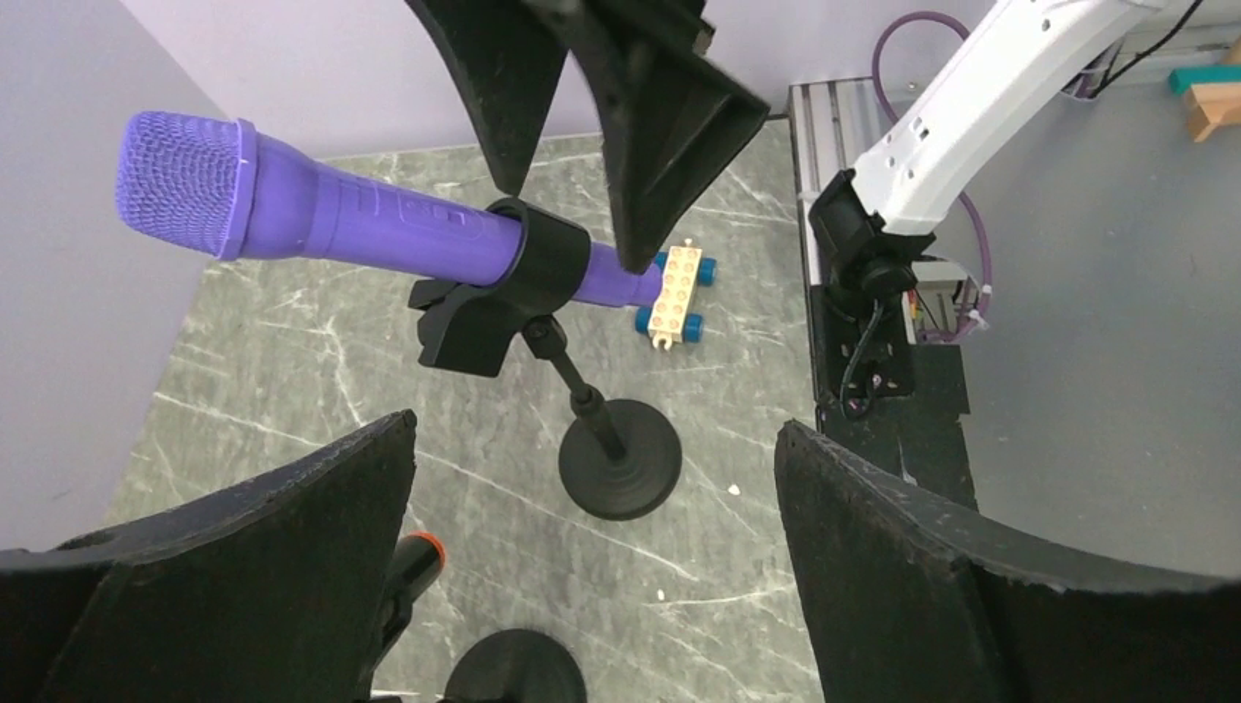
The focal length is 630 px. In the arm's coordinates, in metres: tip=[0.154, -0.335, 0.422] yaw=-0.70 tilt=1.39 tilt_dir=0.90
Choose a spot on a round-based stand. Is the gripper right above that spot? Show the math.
Round-based stand: pixel (618, 489)
Where the gripper would land: (700, 622)
Error right in the picture ≈ -0.064 m
Error up in the picture ≈ 0.106 m
Picture right, in the arm's axes = (cos(yaw), sin(yaw)) = (cos(-0.70), sin(-0.70)) = (0.765, -0.644)
Picture up, in the arm's axes = (-sin(yaw), cos(yaw)) = (0.644, 0.765)
Move = error right × picture right + error up × picture up = -0.064 × (0.765, -0.644) + 0.106 × (0.644, 0.765) = (0.019, 0.122) m
Target = tip + move = (0.154, -0.335) + (0.019, 0.122) = (0.173, -0.213) m
Length of the move = √(0.019² + 0.122²) = 0.123 m
Lined up (within 0.02 m)? 0.123 ≥ 0.02, so no
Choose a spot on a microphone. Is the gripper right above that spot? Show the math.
Microphone: pixel (226, 194)
Where the gripper would land: (700, 622)
Error right in the picture ≈ -0.124 m
Error up in the picture ≈ 0.088 m
Picture right, in the arm's axes = (cos(yaw), sin(yaw)) = (cos(-0.70), sin(-0.70)) = (0.765, -0.644)
Picture up, in the arm's axes = (-sin(yaw), cos(yaw)) = (0.644, 0.765)
Move = error right × picture right + error up × picture up = -0.124 × (0.765, -0.644) + 0.088 × (0.644, 0.765) = (-0.038, 0.147) m
Target = tip + move = (0.154, -0.335) + (-0.038, 0.147) = (0.116, -0.188) m
Length of the move = √((-0.038)² + 0.147²) = 0.152 m
Lined up (within 0.02 m)? 0.152 ≥ 0.02, so no
